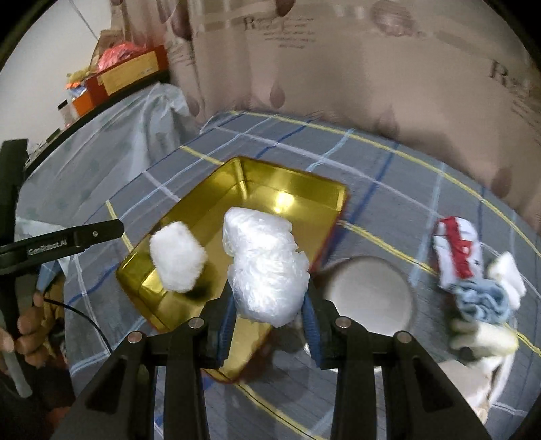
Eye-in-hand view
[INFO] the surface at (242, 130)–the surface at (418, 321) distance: 491 millimeters
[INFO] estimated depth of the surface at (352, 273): 165 millimeters
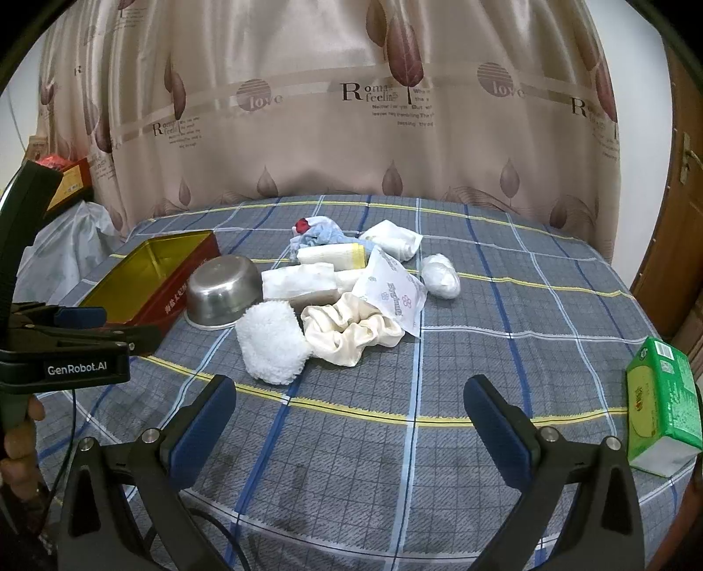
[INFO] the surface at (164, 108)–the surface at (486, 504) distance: 930 millimeters
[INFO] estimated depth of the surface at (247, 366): 226 millimeters
